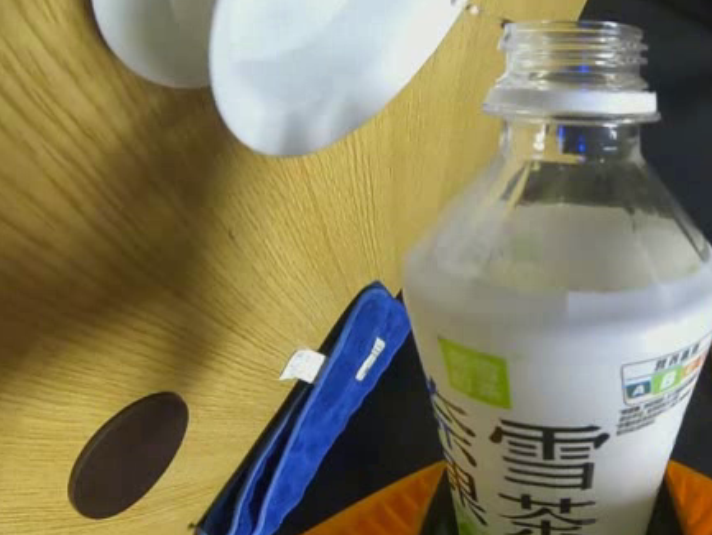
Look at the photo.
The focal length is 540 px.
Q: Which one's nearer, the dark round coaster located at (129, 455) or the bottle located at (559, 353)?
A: the bottle
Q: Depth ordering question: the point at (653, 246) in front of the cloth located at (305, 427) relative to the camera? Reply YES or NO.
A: YES
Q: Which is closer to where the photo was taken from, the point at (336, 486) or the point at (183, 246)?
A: the point at (183, 246)
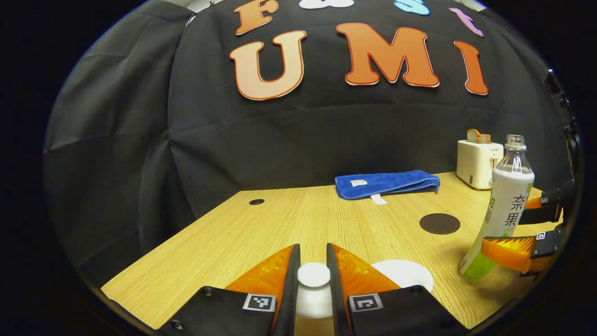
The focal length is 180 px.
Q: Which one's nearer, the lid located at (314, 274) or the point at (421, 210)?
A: the lid located at (314, 274)
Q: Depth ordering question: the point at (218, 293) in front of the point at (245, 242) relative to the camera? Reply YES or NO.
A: YES
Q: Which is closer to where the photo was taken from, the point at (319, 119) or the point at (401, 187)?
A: the point at (401, 187)
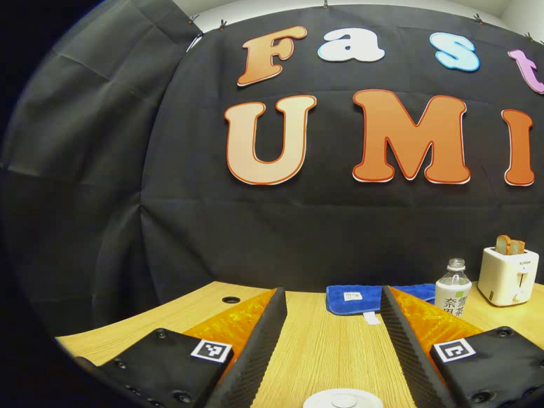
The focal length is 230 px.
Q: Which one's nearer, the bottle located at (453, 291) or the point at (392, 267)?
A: the bottle located at (453, 291)
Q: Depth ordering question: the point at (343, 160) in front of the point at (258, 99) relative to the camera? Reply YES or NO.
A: YES
